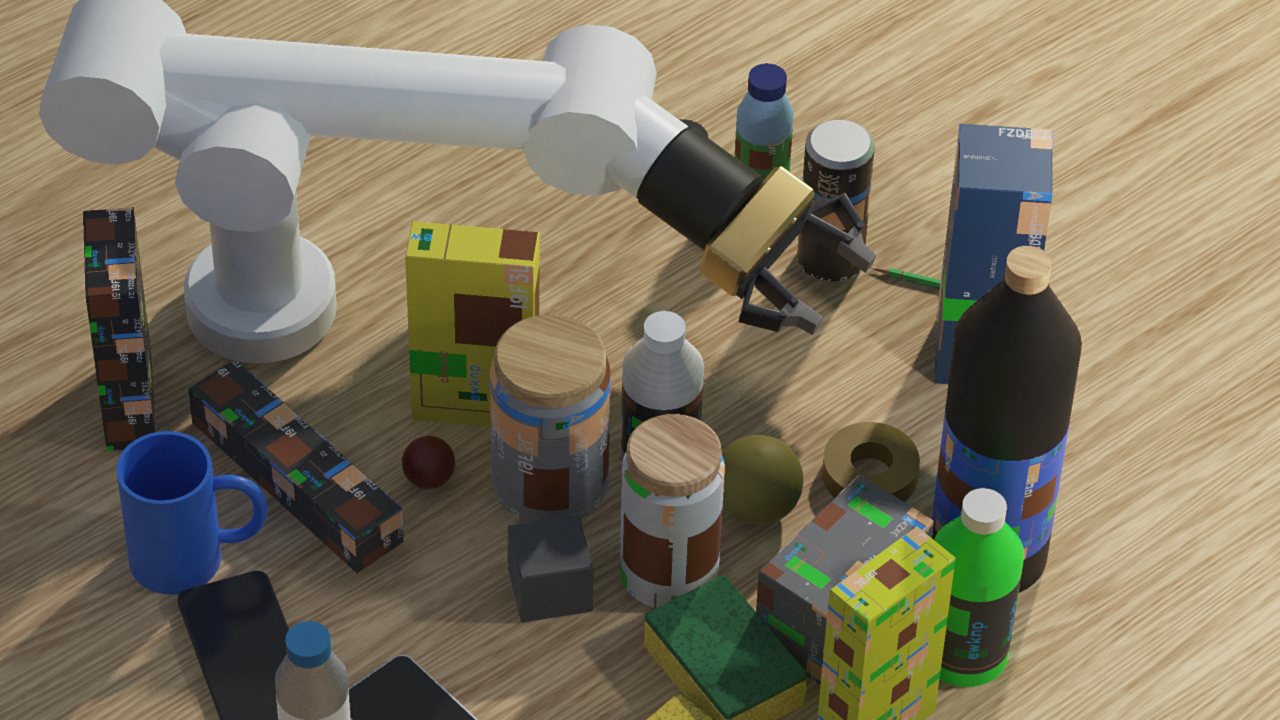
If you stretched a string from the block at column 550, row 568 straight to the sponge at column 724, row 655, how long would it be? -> 0.14 metres
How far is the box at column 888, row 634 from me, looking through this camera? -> 2.48 metres
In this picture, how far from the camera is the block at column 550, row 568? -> 2.62 metres
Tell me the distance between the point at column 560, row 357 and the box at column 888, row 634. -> 0.33 metres
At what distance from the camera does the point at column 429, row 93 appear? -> 2.72 metres
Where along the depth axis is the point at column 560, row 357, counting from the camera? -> 2.63 metres
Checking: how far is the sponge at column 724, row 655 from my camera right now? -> 2.59 metres
